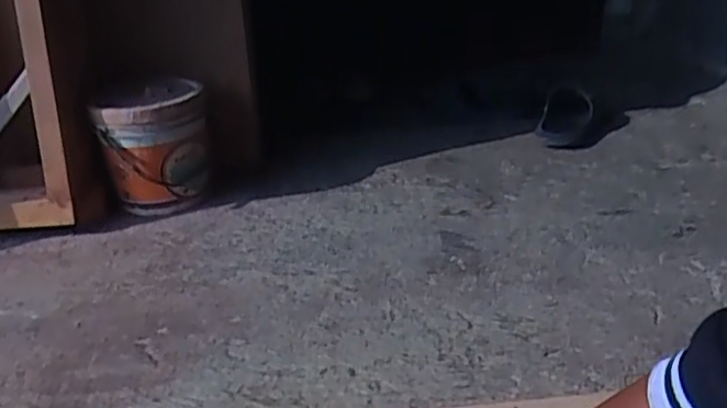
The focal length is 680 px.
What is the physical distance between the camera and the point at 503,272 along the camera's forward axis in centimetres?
96.4

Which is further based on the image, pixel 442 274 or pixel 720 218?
pixel 720 218

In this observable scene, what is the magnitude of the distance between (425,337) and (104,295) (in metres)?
0.459

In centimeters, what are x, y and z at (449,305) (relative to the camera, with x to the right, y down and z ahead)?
(11.4, 13.4, 89.2)

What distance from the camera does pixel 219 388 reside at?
2.513 ft

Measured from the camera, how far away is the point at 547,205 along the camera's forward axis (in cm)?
115.5

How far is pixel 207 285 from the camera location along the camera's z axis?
955 millimetres

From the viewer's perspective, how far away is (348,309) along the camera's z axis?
898mm

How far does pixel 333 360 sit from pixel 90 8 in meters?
0.727

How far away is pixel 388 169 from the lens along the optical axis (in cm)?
129.7

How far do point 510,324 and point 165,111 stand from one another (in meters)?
0.621

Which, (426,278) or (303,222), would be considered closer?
(426,278)

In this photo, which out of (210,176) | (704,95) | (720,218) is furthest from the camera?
(704,95)

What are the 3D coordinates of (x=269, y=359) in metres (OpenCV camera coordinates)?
(-0.112, 0.186, 0.808)

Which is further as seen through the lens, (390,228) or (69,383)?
(390,228)

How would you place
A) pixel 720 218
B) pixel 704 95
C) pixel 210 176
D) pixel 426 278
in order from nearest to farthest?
pixel 426 278 < pixel 720 218 < pixel 210 176 < pixel 704 95

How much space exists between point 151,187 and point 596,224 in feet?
2.392

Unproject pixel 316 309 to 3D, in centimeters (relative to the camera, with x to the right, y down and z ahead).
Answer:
(-6.2, 14.0, 89.5)

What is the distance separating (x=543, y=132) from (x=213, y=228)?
745mm

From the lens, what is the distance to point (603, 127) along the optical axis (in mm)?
1513

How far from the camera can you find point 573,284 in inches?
36.40

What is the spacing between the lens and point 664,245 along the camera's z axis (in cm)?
101.6

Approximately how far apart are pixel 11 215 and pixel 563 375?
0.870 m
